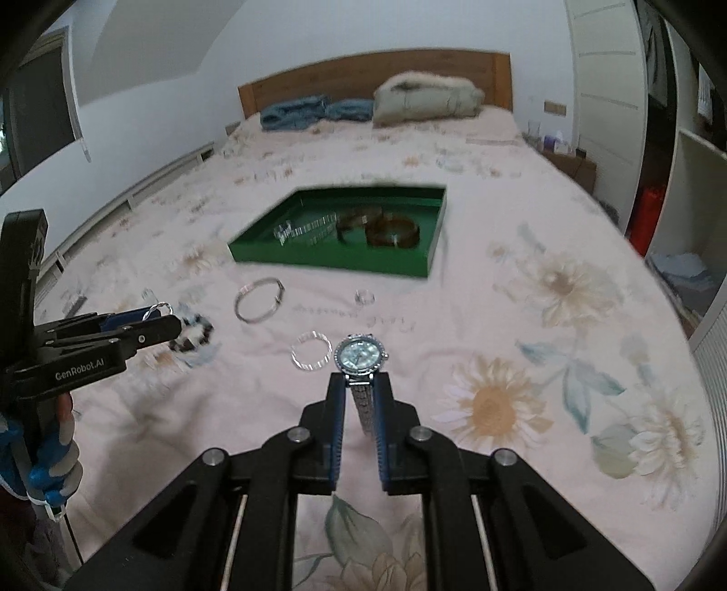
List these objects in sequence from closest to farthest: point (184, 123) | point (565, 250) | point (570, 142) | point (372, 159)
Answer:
point (565, 250), point (372, 159), point (570, 142), point (184, 123)

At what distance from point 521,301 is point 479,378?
10.6 cm

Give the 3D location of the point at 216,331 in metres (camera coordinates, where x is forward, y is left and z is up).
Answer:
(0.295, 0.167, -0.029)

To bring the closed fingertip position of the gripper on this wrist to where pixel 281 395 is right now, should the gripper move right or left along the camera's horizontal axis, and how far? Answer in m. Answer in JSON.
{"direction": "left", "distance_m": 0.069}

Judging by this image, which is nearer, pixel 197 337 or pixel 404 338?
pixel 404 338

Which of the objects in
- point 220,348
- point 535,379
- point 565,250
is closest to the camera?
point 535,379

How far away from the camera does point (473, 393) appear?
198 millimetres

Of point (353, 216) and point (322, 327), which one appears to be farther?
point (353, 216)

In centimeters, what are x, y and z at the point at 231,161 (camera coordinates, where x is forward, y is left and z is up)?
(119.0, 66.5, 74.6)

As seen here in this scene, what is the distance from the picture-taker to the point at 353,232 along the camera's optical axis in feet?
1.311

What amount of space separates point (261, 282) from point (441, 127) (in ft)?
3.630

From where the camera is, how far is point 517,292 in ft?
0.870

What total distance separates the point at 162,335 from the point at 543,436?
281mm

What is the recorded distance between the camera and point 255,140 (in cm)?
132.5

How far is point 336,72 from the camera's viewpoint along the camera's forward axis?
4.250ft

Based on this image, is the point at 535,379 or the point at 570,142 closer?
the point at 535,379

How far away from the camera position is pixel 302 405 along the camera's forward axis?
0.710 ft

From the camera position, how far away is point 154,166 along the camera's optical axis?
139.8 centimetres

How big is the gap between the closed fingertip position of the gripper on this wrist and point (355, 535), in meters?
0.114

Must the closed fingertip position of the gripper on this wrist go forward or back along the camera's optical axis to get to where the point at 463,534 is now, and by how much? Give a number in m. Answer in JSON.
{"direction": "back", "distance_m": 0.090}

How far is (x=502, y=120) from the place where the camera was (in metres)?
0.976

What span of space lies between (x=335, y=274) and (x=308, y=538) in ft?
0.907

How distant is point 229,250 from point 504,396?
17.43 inches

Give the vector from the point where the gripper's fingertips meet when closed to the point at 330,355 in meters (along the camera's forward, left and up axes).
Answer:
(0.122, 0.028, -0.008)

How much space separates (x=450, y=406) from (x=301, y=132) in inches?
60.20

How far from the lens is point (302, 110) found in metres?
1.266

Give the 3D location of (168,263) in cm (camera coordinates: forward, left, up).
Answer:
(44.6, 37.2, 8.2)
